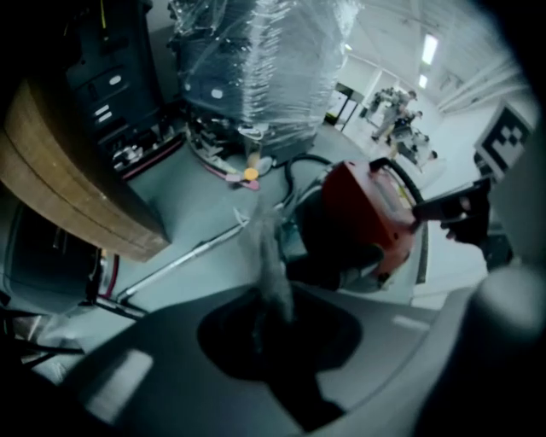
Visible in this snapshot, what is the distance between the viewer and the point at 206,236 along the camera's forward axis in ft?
1.578

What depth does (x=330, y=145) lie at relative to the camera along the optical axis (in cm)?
106.3

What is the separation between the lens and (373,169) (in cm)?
19.4

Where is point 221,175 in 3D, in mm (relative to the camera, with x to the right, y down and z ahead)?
(-258, -214, 587)

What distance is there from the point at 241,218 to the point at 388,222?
1.609 ft

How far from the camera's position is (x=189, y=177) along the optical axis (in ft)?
1.936

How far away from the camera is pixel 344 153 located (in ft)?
3.505

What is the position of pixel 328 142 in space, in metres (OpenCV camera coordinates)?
(0.528, -0.735, 1.080)

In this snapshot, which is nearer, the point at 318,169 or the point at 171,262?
the point at 171,262

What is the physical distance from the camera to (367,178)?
0.167 metres

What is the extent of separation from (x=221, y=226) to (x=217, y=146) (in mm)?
413

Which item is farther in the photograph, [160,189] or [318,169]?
[318,169]

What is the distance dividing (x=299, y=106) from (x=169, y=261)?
82.3cm

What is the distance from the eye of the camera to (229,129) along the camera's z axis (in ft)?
1.481

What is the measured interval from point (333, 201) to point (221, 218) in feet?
1.547

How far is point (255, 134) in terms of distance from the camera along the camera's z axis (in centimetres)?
45.2

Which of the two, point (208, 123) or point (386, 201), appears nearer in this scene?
point (386, 201)
